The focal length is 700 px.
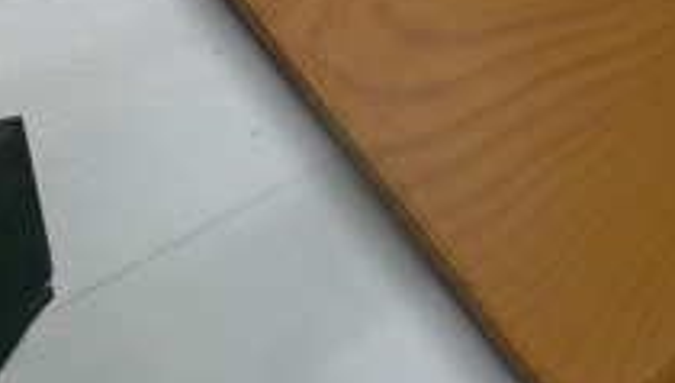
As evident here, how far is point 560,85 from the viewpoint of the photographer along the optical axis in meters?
0.233

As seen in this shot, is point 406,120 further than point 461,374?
Yes

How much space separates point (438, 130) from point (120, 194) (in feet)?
0.311

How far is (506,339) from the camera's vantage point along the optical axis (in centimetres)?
18.0

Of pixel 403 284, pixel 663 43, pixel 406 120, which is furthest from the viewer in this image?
pixel 663 43

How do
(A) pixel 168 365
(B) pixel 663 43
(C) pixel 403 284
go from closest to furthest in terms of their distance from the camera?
1. (A) pixel 168 365
2. (C) pixel 403 284
3. (B) pixel 663 43

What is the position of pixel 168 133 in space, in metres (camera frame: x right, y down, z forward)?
(-0.047, -0.016, 0.195)

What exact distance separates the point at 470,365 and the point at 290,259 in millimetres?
56

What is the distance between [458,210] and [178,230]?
79 mm

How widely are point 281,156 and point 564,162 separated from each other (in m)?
0.089

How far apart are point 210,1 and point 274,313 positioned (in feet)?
0.338

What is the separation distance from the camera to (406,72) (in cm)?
22.1

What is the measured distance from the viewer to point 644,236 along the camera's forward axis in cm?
21.4

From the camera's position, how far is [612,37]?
0.250 metres

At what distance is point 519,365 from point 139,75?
0.433 ft

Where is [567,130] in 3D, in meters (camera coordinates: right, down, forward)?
(0.074, -0.020, 0.226)

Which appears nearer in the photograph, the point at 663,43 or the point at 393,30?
the point at 393,30

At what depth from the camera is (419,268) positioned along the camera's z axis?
19.4 centimetres

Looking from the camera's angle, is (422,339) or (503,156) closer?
(422,339)

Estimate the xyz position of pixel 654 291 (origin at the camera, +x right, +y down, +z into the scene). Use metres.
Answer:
(0.094, 0.030, 0.205)

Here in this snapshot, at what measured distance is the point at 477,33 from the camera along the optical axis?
0.772 feet

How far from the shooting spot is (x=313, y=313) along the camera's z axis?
18.1 cm

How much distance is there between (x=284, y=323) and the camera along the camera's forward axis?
177 mm
